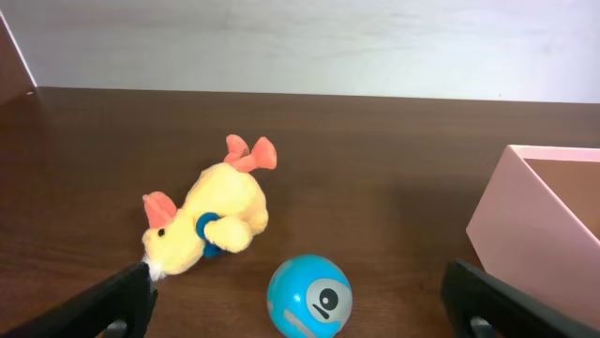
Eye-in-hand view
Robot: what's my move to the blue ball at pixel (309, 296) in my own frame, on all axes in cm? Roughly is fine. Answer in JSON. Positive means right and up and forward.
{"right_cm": 1, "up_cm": -8, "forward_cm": 6}
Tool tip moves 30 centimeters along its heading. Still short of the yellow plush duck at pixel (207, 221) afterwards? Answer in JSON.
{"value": false}
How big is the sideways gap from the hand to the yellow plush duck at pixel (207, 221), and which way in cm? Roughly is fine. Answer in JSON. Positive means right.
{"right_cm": -8}
